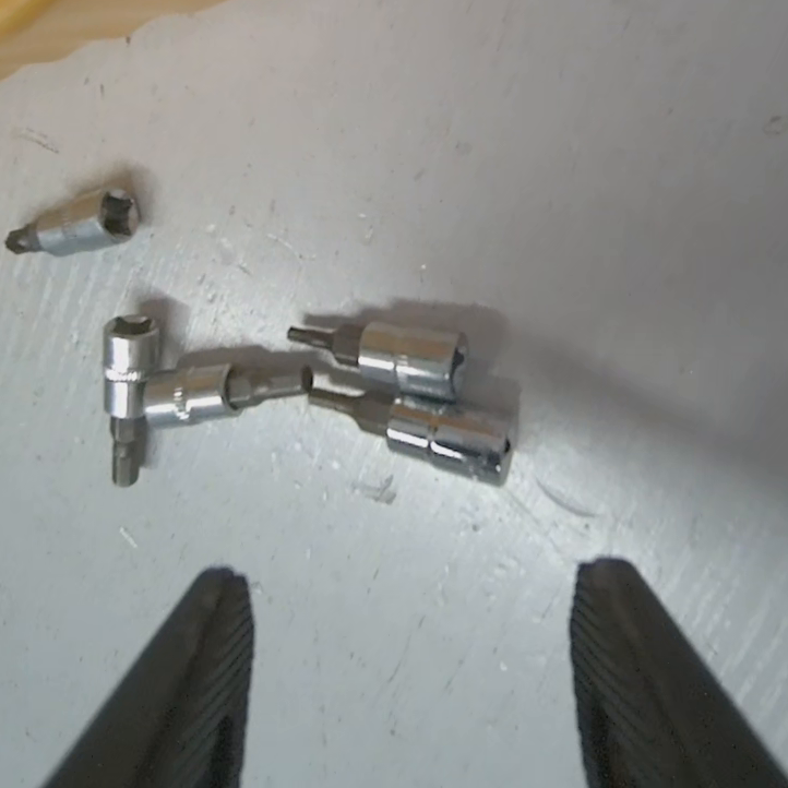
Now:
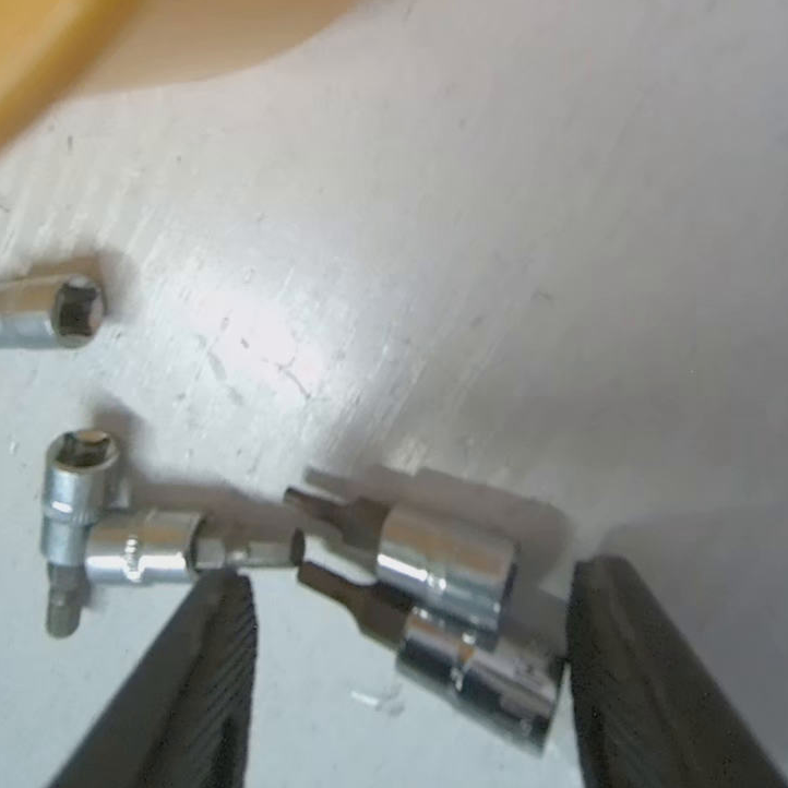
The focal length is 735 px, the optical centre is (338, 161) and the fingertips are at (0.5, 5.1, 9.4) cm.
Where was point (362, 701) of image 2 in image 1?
[364, 497]
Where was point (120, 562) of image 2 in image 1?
[171, 407]
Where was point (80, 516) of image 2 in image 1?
[134, 375]
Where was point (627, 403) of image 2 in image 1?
[532, 217]
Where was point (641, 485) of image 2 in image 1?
[549, 276]
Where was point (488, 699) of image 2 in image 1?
[458, 449]
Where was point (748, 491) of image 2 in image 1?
[625, 268]
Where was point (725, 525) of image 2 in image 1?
[611, 299]
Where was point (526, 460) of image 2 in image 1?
[465, 274]
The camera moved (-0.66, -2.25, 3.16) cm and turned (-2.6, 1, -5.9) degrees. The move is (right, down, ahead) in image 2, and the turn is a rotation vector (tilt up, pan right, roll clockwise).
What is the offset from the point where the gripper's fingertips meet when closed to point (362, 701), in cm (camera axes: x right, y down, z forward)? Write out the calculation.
Same point in image 1: (364, 497)
Lens distortion: small
Without the rotation = (364, 497) rotated by (2.6, -1, 5.9) degrees = (319, 458)
Disparity in y = 458 - 701 = -243 px
Pixels from centre = 458 - 161 = 297 px
Depth = (focal length · move down - pixels from centre · move ahead) / disparity = (735 · (-2.25) - 297 · 3.16) / (-243) = (-1653.75 - 938.52) / (-243) = -2592.27 / (-243) = 10.7 cm
Right of the camera ≈ 0.3 cm
Down from the camera ≈ 7.4 cm
From the fingertips = (right, down, depth) - fingertips = (0.3, 7.4, 10.7) - (0.5, 5.1, 9.4) = (-0.2, 2.3, 1.3) cm
Is that point where the fingertips would close? no
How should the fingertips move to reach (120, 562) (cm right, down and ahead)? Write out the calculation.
Same point in image 1: (171, 407)
Lens distortion: small
Without the rotation = (171, 407) rotated by (2.6, -1, 5.9) degrees = (137, 353)
Disparity in y = 353 - 562 = -209 px
Pixels from centre = 353 - 161 = 192 px
Depth = (focal length · move down - pixels from centre · move ahead) / disparity = (735 · (-2.25) - 192 · 3.16) / (-209) = (-1653.75 - 606.72) / (-209) = -2260.47 / (-209) = 10.8 cm
Right of the camera ≈ -3.2 cm
Down from the camera ≈ 5.5 cm
From the fingertips = (right, down, depth) - fingertips = (-3.2, 5.5, 10.8) - (0.5, 5.1, 9.4) = (-3.7, 0.4, 1.4) cm
Is that point where the fingertips would close? maybe
